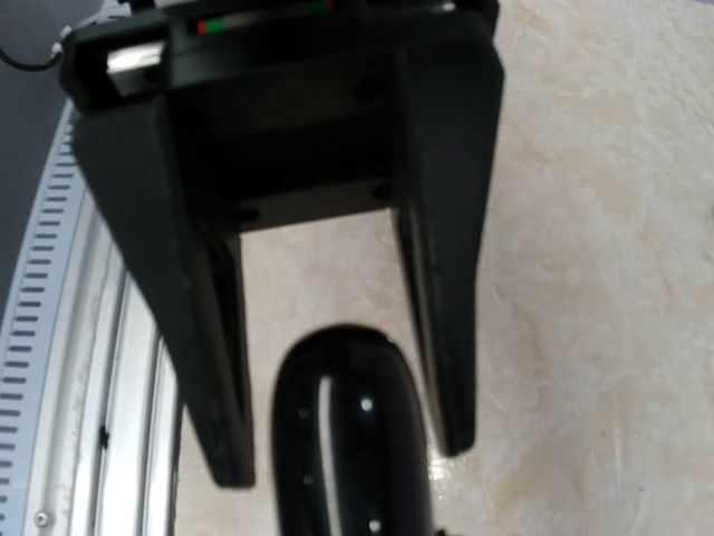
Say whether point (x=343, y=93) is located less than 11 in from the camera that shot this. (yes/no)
yes

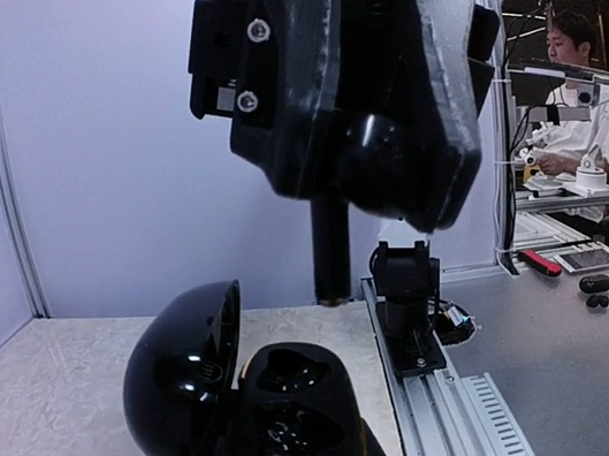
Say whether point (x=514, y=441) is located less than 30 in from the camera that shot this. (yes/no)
yes

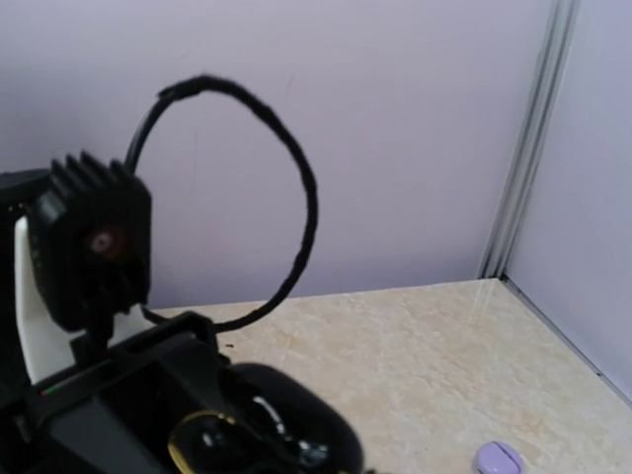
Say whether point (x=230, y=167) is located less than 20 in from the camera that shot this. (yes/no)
no

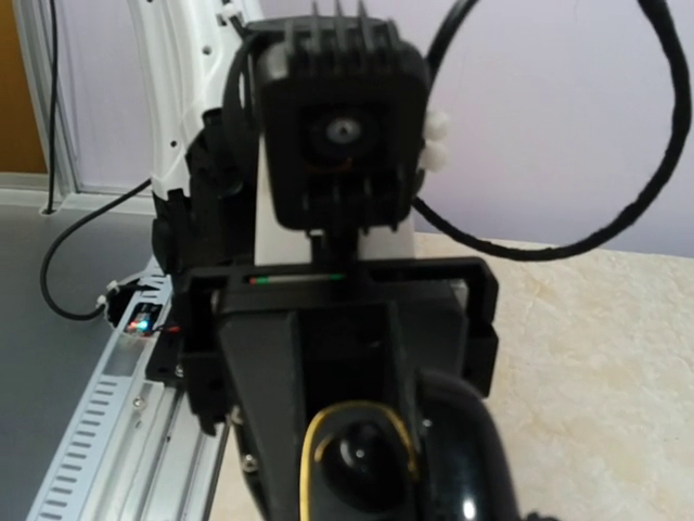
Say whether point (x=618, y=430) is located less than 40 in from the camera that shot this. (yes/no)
yes

